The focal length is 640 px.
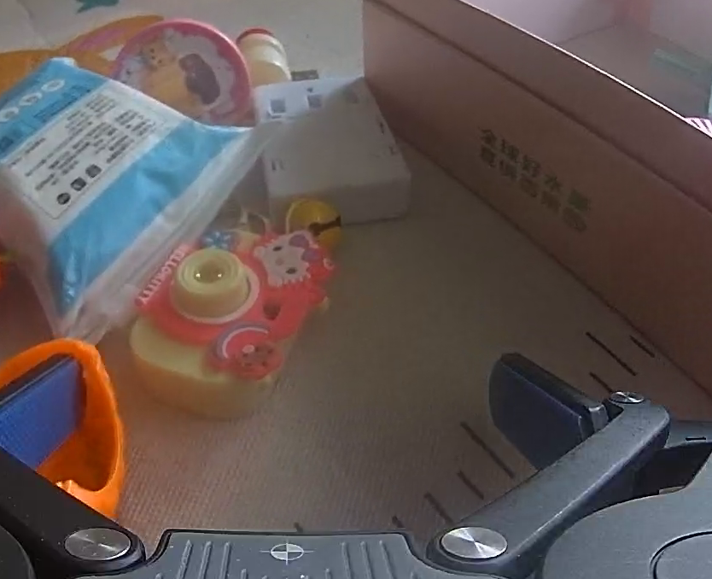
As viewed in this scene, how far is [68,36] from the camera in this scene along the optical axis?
0.351 m

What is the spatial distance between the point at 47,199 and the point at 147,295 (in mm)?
43

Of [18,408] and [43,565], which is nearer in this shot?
[43,565]

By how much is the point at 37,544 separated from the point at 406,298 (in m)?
0.145

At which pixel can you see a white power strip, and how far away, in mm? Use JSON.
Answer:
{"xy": [335, 148], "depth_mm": 220}

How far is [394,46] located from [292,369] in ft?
0.410

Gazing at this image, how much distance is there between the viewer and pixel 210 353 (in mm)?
158

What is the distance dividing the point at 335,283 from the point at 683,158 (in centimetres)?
11.0

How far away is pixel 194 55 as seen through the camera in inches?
8.70

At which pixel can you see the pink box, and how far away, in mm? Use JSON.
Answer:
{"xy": [608, 194], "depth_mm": 168}

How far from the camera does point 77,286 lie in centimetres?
16.7

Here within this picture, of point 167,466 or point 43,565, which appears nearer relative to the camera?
point 43,565

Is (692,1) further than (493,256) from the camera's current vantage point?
Yes

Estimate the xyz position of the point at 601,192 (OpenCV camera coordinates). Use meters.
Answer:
(0.070, -0.025, 0.170)

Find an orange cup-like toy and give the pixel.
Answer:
(91, 428)

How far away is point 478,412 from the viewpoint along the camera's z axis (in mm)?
167

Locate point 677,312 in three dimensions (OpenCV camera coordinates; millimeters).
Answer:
(92, 9, 166)

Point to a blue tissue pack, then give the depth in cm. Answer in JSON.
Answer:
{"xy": [98, 178], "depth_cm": 17.8}

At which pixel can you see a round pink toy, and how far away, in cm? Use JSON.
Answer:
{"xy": [183, 66], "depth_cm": 22.1}

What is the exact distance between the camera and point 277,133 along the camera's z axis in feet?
0.728

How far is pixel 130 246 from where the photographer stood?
0.583 ft

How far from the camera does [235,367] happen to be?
155 millimetres
